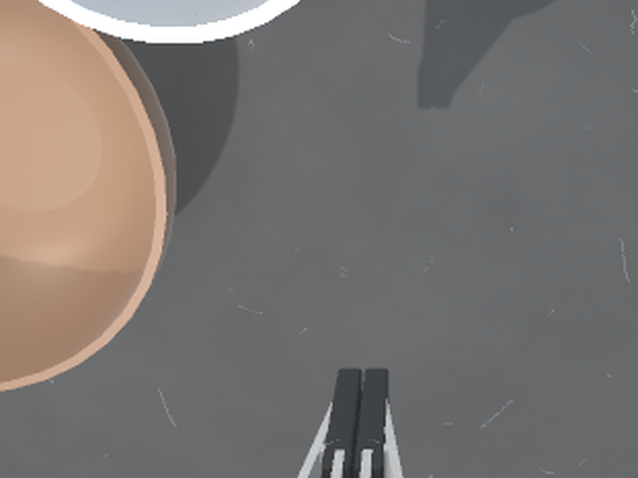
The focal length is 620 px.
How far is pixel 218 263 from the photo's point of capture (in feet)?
0.86

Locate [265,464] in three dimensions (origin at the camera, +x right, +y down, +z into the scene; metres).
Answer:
(-0.022, 0.100, 0.297)

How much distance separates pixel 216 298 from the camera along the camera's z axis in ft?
0.88

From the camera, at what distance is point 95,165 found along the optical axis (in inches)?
9.79

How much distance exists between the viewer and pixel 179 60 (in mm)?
233

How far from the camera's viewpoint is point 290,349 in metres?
0.27

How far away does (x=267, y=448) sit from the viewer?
0.29m

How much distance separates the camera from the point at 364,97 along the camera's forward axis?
0.753 ft

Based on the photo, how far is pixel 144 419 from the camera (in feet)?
0.97

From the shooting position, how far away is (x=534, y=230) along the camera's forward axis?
24.1 centimetres
